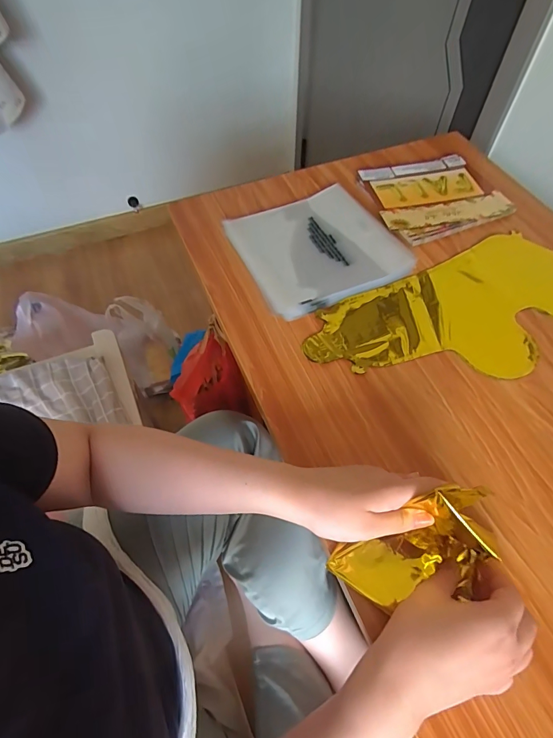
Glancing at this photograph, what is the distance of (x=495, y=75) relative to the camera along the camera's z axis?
2.773ft

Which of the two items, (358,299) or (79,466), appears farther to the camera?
(358,299)

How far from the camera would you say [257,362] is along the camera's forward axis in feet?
1.527

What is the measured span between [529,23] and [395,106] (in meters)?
0.780

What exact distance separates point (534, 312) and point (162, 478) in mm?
502

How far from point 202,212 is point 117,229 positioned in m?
1.311

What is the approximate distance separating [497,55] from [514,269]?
55.0 centimetres

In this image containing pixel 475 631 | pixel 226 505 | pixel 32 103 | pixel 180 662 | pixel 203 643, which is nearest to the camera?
pixel 475 631

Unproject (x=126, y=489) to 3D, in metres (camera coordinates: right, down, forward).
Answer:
(-0.153, 0.126, 0.369)

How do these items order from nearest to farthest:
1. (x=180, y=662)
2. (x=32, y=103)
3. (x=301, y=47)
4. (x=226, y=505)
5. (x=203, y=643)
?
(x=226, y=505) < (x=180, y=662) < (x=203, y=643) < (x=32, y=103) < (x=301, y=47)

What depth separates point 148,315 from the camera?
135.5 cm

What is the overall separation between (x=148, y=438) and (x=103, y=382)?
20.06 inches

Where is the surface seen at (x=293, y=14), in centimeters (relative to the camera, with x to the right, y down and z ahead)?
(5.0, -107.1, 136.7)

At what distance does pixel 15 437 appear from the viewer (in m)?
0.291

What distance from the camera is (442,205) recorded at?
0.625m

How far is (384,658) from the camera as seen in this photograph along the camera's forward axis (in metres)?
0.239

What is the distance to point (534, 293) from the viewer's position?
1.709ft

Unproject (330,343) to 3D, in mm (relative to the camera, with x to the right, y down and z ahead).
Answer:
(66, -24, 475)

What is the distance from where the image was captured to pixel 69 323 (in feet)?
3.822

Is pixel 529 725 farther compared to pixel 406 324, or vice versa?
pixel 406 324

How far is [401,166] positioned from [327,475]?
566 millimetres

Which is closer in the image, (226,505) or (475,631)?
(475,631)

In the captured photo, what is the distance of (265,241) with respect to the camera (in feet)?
1.940
